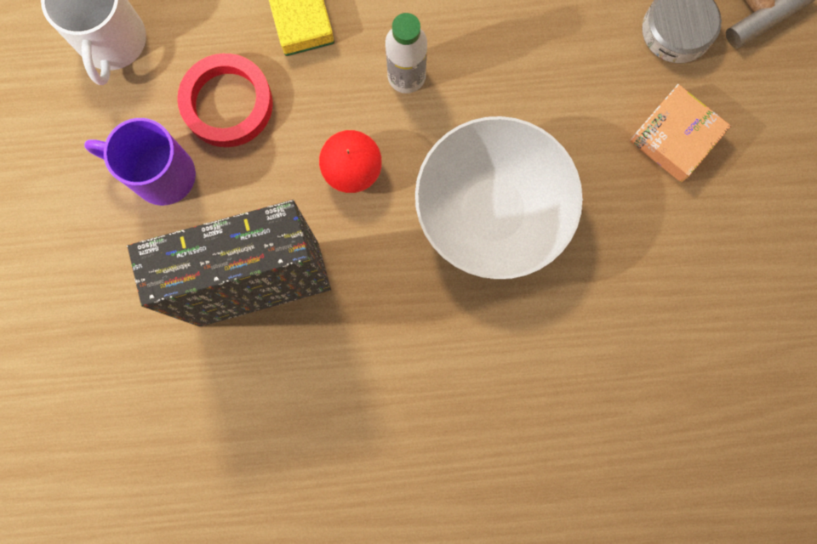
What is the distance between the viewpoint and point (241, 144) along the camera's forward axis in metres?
0.966

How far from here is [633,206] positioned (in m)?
0.957

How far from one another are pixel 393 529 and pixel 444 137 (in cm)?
43.4

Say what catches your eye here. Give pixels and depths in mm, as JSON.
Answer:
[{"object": "box", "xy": [680, 133], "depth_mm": 939}]

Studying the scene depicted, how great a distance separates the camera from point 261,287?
80.5 centimetres

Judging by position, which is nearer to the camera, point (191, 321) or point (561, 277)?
point (191, 321)

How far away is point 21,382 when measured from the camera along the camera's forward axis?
927mm

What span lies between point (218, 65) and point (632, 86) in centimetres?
49.0

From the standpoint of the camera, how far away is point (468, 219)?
0.951 m

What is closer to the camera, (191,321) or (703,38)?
(191,321)

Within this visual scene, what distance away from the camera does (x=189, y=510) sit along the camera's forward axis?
0.905 m

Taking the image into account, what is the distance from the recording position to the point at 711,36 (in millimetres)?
952

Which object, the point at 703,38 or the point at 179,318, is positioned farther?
the point at 703,38

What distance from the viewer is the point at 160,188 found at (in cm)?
89.5

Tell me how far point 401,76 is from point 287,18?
0.156 metres

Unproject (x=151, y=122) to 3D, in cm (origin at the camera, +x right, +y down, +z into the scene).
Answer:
(-27.4, -15.9, 87.7)

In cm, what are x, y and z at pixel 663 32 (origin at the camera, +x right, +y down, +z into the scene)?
(29.5, -27.8, 95.3)

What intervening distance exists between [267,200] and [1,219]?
0.310 metres
